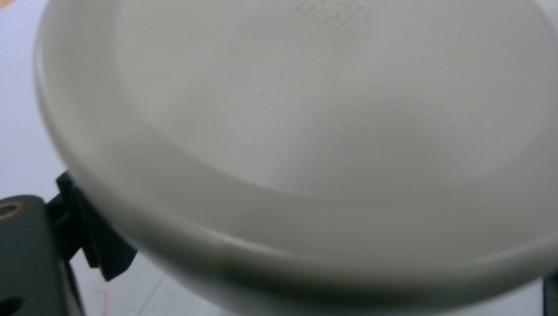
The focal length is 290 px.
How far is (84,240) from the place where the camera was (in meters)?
0.074

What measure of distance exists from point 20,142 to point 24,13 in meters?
0.169

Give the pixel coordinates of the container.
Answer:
(316, 152)

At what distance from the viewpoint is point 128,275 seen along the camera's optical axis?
166 mm

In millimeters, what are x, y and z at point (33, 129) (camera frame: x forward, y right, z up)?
(217, -188, 22)

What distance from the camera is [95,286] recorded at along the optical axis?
0.163m

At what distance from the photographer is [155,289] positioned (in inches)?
6.43

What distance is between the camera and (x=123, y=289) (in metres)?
0.163

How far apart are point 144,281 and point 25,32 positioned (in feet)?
0.908

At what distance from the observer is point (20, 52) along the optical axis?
259 mm

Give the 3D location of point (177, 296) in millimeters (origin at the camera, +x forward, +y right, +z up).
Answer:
(161, -58, -79)

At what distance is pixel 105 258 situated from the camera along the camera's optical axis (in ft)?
0.244

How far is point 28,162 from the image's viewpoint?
20.3 centimetres
